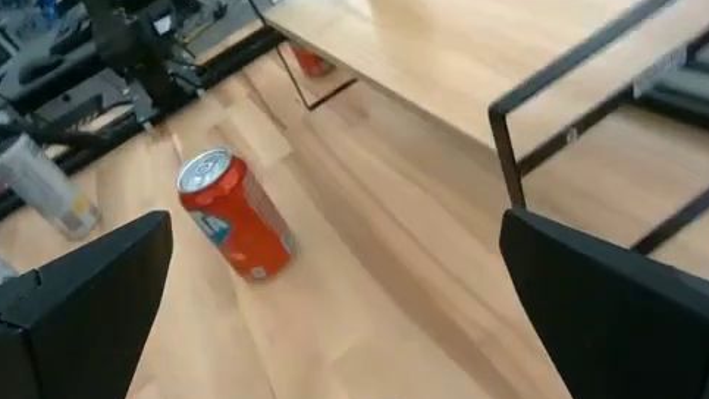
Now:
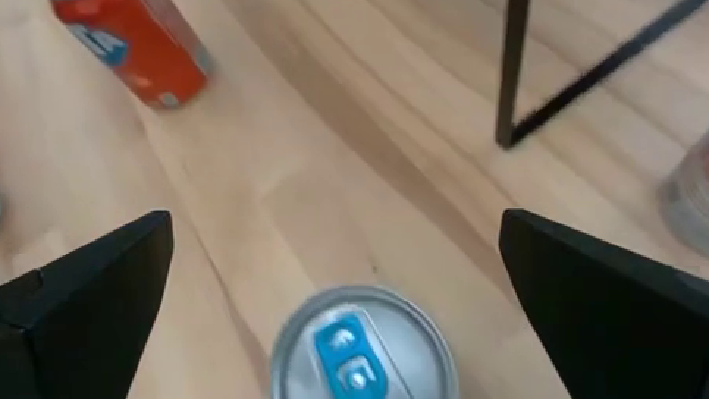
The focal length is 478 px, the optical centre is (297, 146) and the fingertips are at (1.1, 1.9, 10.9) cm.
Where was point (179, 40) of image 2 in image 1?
[270, 224]
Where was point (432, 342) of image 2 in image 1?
out of view
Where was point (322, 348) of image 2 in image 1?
out of view
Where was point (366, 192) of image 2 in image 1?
[425, 362]
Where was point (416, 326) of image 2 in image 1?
out of view
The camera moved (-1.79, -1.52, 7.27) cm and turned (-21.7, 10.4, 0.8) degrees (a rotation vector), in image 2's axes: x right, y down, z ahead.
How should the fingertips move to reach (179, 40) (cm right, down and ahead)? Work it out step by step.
Match in image 1: (270, 224)
Lens distortion: small
Corrected for the turn = (270, 224) rotated by (21.7, -10.4, -0.8) degrees = (179, 41)
Shift in y = 41 - 40 = 1 px, too small to triangulate
Estimated depth ≈ 33.4 cm
Right of the camera = (x - centre x) × depth / focal length = (179 - 297) × 33.4 / 478 = -8.2 cm
Down from the camera = (y - centre y) × depth / focal length = (40 - 146) × 33.4 / 478 = -7.4 cm
Offset = (right, down, depth) - fingertips = (-8.2, -7.4, 33.4) - (1.1, 1.9, 10.9) = (-9.3, -9.3, 22.5) cm
If I closed now, would that point be between the fingertips? no
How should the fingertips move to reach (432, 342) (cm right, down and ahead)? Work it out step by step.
Match in image 1: out of view, so can't triangulate
Estimated depth ≈ 12.7 cm
Right of the camera = (x - centre x) × depth / focal length = (432 - 297) × 12.7 / 478 = 3.6 cm
Down from the camera = (y - centre y) × depth / focal length = (342 - 146) × 12.7 / 478 = 5.2 cm
Offset = (right, down, depth) - fingertips = (3.6, 5.2, 12.7) - (1.1, 1.9, 10.9) = (2.5, 3.3, 1.8) cm
If I closed now, would that point be between the fingertips? no
